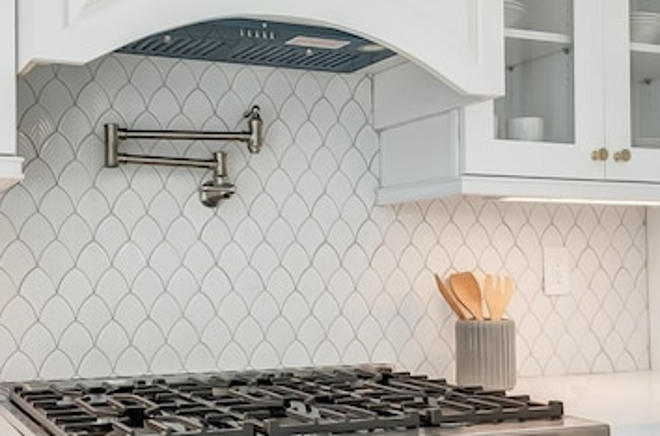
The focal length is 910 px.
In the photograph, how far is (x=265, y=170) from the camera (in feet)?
7.04

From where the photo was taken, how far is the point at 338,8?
69.4 inches

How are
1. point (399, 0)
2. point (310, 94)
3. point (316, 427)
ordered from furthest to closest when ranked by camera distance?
point (310, 94)
point (399, 0)
point (316, 427)

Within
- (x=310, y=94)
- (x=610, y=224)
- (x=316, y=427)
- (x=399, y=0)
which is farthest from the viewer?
(x=610, y=224)

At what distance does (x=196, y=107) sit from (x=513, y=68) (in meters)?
0.70

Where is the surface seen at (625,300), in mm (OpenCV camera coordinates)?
(814, 234, 2627)

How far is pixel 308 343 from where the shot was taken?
2.17m

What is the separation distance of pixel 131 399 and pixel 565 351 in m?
1.30

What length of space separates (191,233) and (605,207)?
1.20 meters

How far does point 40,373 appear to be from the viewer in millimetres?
1872

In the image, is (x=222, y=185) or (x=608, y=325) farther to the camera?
(x=608, y=325)

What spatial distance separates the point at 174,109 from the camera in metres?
2.04

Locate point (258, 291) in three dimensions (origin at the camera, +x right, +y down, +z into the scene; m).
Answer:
(-0.17, 0.17, 2.12)

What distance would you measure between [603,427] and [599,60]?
35.2 inches

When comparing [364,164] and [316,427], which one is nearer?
[316,427]

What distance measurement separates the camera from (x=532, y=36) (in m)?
2.10

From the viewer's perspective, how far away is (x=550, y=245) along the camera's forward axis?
251 centimetres

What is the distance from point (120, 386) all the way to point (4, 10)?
780 mm

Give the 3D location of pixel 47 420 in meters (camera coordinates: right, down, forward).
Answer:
(-0.47, 0.34, 1.47)

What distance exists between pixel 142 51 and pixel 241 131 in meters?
0.31

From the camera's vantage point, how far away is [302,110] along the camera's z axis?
220 centimetres

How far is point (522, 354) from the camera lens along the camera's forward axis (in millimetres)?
2444

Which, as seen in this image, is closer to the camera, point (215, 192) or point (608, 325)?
point (215, 192)
